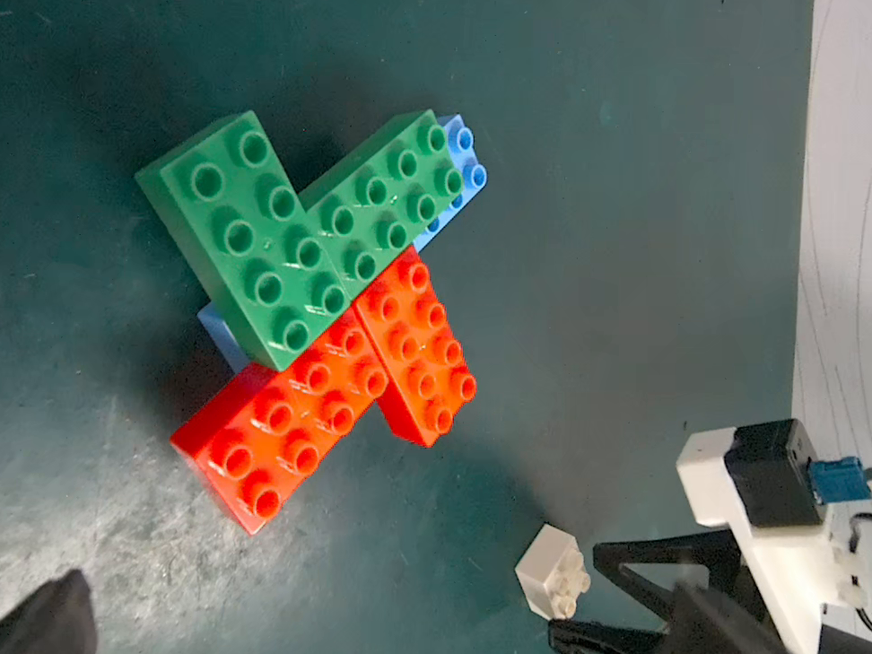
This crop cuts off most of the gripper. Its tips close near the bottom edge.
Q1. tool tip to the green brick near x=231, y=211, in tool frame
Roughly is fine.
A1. For the tool tip to get to the green brick near x=231, y=211, move it 40 millimeters left, 33 millimeters up and 87 millimeters forward.

